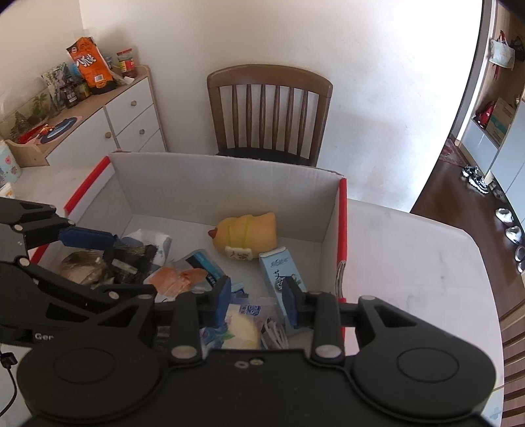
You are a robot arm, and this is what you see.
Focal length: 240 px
Q: Which thirds line would the cardboard box near x=176, y=194 have to cross the centre of the frame to reach: left or right?
A: Right
Q: If air were blown at the cardboard box near x=176, y=194 from the photo's middle outward, which way would the cardboard box near x=176, y=194 be pushed, right or left?
A: Left
